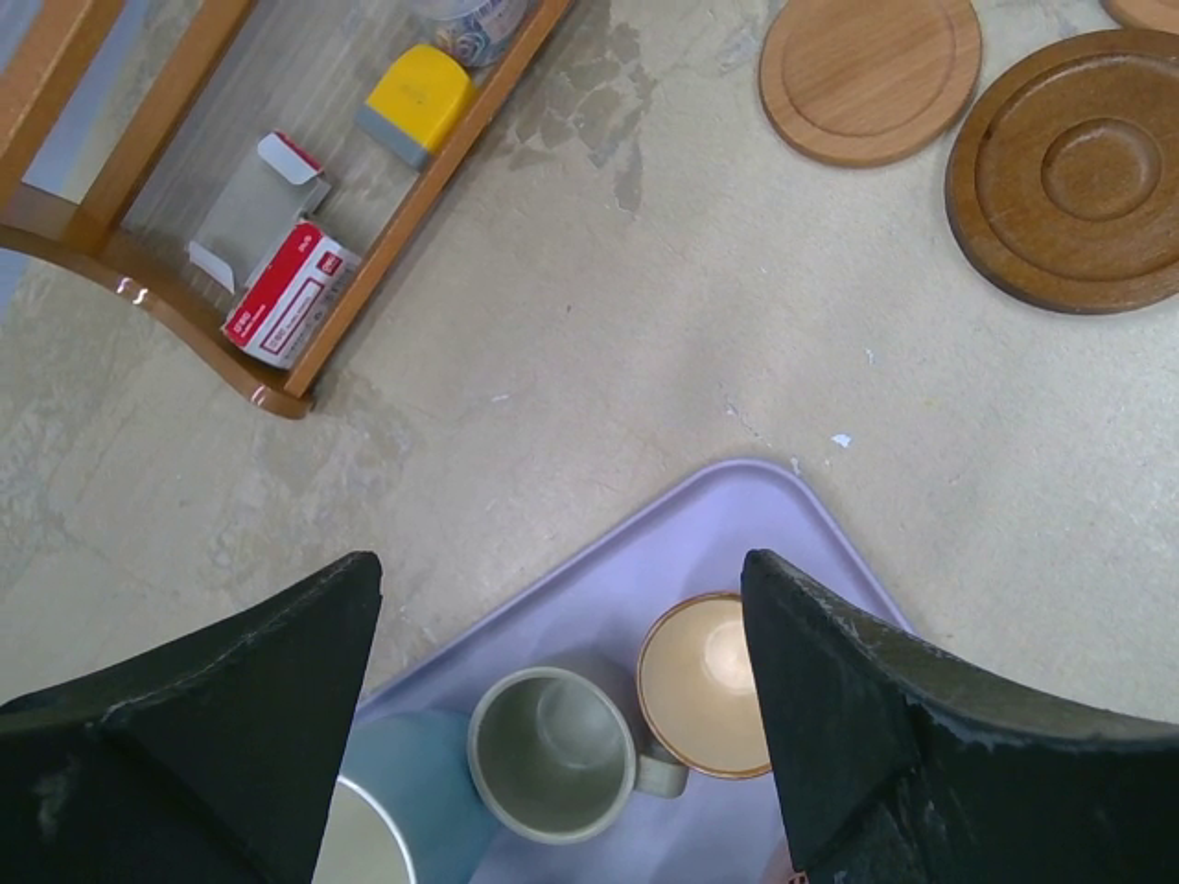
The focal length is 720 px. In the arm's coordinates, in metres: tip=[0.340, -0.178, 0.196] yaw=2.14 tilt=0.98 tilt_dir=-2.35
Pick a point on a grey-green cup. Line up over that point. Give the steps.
Grey-green cup: pixel (562, 746)
Spot straight below the gripper: (697, 547)
Offset right in the image ≈ -0.061 m
Offset up in the image ≈ -0.088 m
Image right, in the arm's axes = (cos(yaw), sin(yaw)) = (cos(2.14), sin(2.14)) = (-0.539, 0.842)
Image up, in the arm's axes = (-sin(yaw), cos(yaw)) = (-0.842, -0.539)
Move = offset right * image right + offset up * image up = -0.061 * (-0.539, 0.842) + (-0.088) * (-0.842, -0.539) = (0.107, -0.004) m
Target = tip + move = (0.340, -0.178) + (0.107, -0.004) = (0.447, -0.182) m
Length of the move = sqrt(0.107^2 + (-0.004)^2) = 0.107 m
Lined up before moving (within 0.02 m)? 0.107 >= 0.02, so no
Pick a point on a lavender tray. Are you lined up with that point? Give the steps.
Lavender tray: pixel (677, 551)
Spot straight below the gripper: (697, 547)
Offset right in the image ≈ -0.010 m
Offset up in the image ≈ -0.002 m
Image right, in the arm's axes = (cos(yaw), sin(yaw)) = (cos(2.14), sin(2.14)) = (-0.539, 0.842)
Image up, in the arm's axes = (-sin(yaw), cos(yaw)) = (-0.842, -0.539)
Move = offset right * image right + offset up * image up = -0.010 * (-0.539, 0.842) + (-0.002) * (-0.842, -0.539) = (0.007, -0.007) m
Target = tip + move = (0.340, -0.178) + (0.007, -0.007) = (0.347, -0.185) m
Length of the move = sqrt(0.007^2 + (-0.007)^2) = 0.010 m
Lined up (within 0.02 m)? 0.010 < 0.02, so yes
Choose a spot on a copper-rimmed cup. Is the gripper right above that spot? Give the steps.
Copper-rimmed cup: pixel (697, 695)
Spot straight below the gripper: (697, 547)
Offset right in the image ≈ 0.005 m
Offset up in the image ≈ -0.055 m
Image right, in the arm's axes = (cos(yaw), sin(yaw)) = (cos(2.14), sin(2.14)) = (-0.539, 0.842)
Image up, in the arm's axes = (-sin(yaw), cos(yaw)) = (-0.842, -0.539)
Move = offset right * image right + offset up * image up = 0.005 * (-0.539, 0.842) + (-0.055) * (-0.842, -0.539) = (0.044, 0.034) m
Target = tip + move = (0.340, -0.178) + (0.044, 0.034) = (0.384, -0.144) m
Length of the move = sqrt(0.044^2 + 0.034^2) = 0.056 m
Lined up (within 0.02 m)? 0.056 >= 0.02, so no
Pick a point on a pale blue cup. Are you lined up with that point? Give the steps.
Pale blue cup: pixel (411, 820)
Spot straight below the gripper: (697, 547)
Offset right in the image ≈ -0.082 m
Offset up in the image ≈ -0.090 m
Image right, in the arm's axes = (cos(yaw), sin(yaw)) = (cos(2.14), sin(2.14)) = (-0.539, 0.842)
Image up, in the arm's axes = (-sin(yaw), cos(yaw)) = (-0.842, -0.539)
Move = offset right * image right + offset up * image up = -0.082 * (-0.539, 0.842) + (-0.090) * (-0.842, -0.539) = (0.120, -0.021) m
Target = tip + move = (0.340, -0.178) + (0.120, -0.021) = (0.460, -0.199) m
Length of the move = sqrt(0.120^2 + (-0.021)^2) = 0.122 m
Lined up (within 0.02 m)? 0.122 >= 0.02, so no
